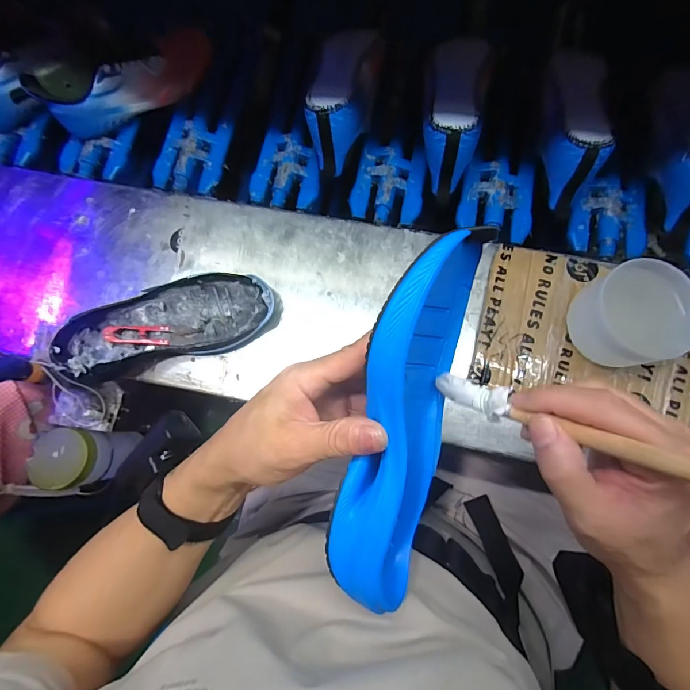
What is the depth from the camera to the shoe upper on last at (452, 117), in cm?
46.8
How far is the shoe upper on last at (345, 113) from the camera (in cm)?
48.2
